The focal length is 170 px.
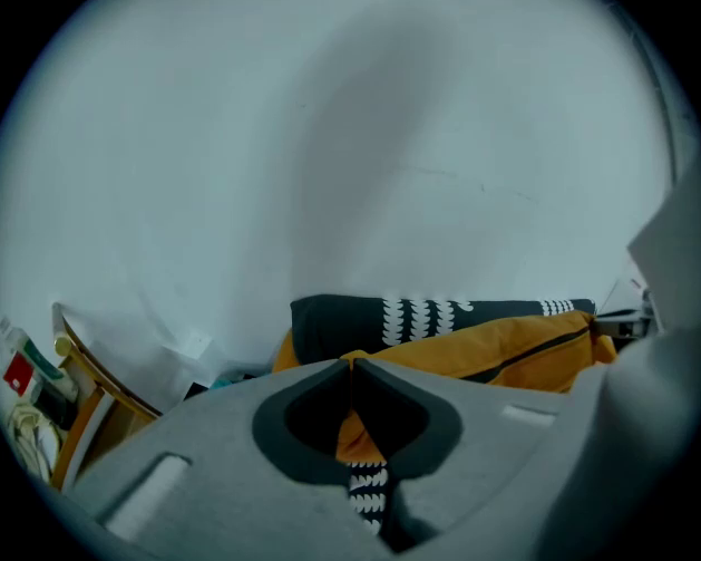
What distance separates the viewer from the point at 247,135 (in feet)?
0.715

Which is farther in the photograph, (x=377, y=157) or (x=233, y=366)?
(x=233, y=366)

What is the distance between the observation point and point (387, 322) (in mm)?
367

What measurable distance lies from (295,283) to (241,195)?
221 mm

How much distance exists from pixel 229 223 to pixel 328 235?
21.9 cm

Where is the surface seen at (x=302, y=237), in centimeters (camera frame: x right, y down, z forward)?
(-9.6, -8.7, 32.5)

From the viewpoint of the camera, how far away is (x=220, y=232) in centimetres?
31.5

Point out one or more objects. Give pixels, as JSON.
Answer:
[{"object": "cushion", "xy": [497, 347]}]

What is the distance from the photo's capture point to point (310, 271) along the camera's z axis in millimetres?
365

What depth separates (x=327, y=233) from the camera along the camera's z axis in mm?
322

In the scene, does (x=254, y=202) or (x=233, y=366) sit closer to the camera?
(x=254, y=202)

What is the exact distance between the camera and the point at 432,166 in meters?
0.250

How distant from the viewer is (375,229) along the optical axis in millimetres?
316

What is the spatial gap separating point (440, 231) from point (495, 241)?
154 mm

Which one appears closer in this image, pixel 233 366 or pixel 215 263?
pixel 215 263

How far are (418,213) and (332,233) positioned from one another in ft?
0.560

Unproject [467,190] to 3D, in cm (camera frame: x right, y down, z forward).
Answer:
(22.8, -17.6, 26.5)

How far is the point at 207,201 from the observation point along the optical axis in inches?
10.90
